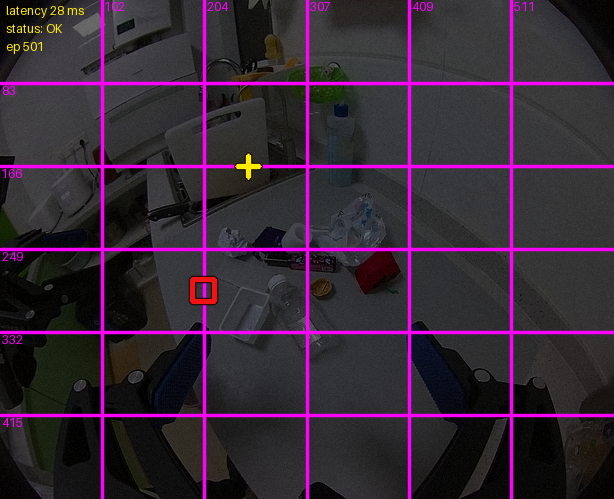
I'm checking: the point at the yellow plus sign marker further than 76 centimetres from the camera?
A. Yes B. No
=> B
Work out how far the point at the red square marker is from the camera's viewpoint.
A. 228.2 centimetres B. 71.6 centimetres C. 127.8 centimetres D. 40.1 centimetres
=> D
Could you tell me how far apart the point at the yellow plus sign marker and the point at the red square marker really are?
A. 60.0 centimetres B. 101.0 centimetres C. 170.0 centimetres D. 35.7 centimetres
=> D
